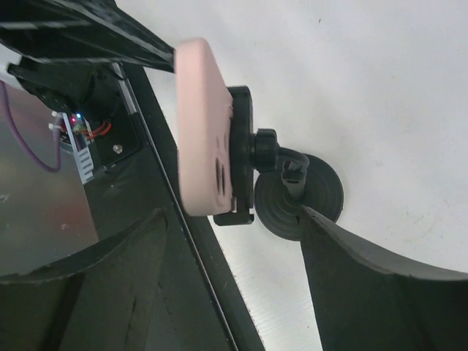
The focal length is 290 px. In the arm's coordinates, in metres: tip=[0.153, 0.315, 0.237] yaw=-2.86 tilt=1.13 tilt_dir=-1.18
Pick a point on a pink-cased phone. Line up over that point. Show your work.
Pink-cased phone: at (203, 96)
Spot straight below the gripper: (232, 213)
Error right in the picture ≈ 0.003 m
Error up in the picture ≈ 0.037 m
Picture right, in the arm's axes = (cos(yaw), sin(yaw)) = (cos(-2.86), sin(-2.86)) = (-0.961, -0.278)
Picture up, in the arm's axes = (-sin(yaw), cos(yaw)) = (0.278, -0.961)
Move = error right × picture right + error up × picture up = 0.003 × (-0.961, -0.278) + 0.037 × (0.278, -0.961) = (0.007, -0.036) m
Target = tip + move = (0.153, 0.315) + (0.007, -0.036) = (0.160, 0.279) m
Distance to move = √(0.007² + (-0.036)²) = 0.037 m
Lined up already (within 0.02 m)? 0.037 ≥ 0.02, so no
